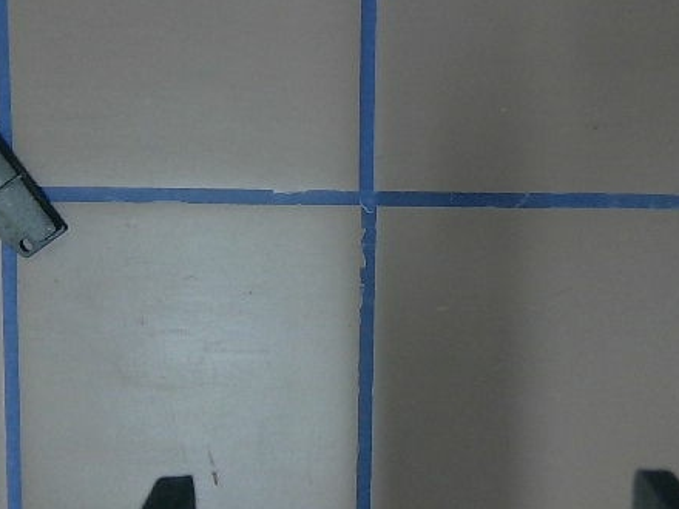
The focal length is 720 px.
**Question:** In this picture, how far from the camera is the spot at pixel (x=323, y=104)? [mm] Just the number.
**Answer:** 471

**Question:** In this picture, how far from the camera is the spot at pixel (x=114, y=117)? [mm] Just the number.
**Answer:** 474

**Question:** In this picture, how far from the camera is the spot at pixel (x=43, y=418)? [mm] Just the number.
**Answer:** 499

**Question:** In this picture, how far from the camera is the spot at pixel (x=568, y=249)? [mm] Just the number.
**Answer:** 480

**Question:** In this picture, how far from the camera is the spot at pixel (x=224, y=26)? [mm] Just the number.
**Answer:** 465

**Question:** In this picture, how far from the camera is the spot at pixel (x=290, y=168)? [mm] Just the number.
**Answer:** 476

